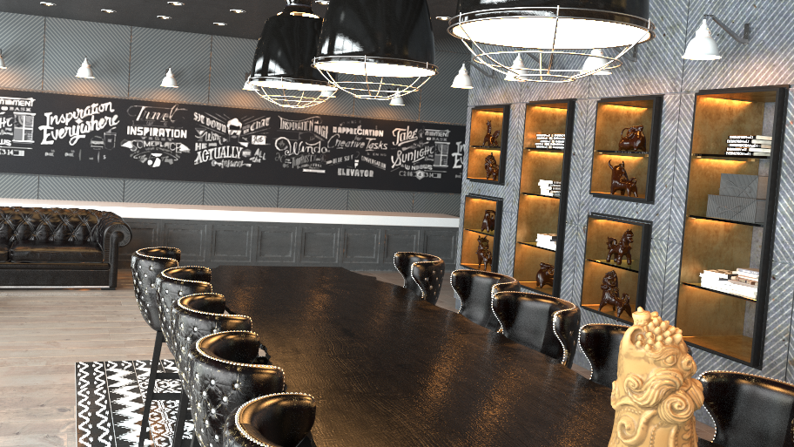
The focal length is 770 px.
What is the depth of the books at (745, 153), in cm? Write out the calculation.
Opposite edges: (726, 151), (770, 152)
True size ≈ 30.8 cm
Size in the image = √((770 − 726)² + (152 − 151)²) = 44 px
Distance = focal length × true size / size in the image = 770 × 30.8 / 44 = 539.0 cm
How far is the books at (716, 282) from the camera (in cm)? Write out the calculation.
Opposite edges: (700, 277), (729, 281)
True size ≈ 20.3 cm
Size in the image = √((729 − 700)² + (281 − 277)²) = 29 px
Distance = focal length × true size / size in the image = 770 × 20.3 / 29 = 539.0 cm
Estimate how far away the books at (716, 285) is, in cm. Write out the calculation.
Opposite edges: (700, 284), (730, 286)
True size ≈ 21.3 cm
Size in the image = √((730 − 700)² + (286 − 284)²) = 30 px
Distance = focal length × true size / size in the image = 770 × 21.3 / 30 = 546.7 cm
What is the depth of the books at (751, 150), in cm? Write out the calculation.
Opposite edges: (726, 151), (770, 151)
True size ≈ 30.7 cm
Size in the image = 770 − 726 = 44 px
Distance = focal length × true size / size in the image = 770 × 30.7 / 44 = 537.2 cm
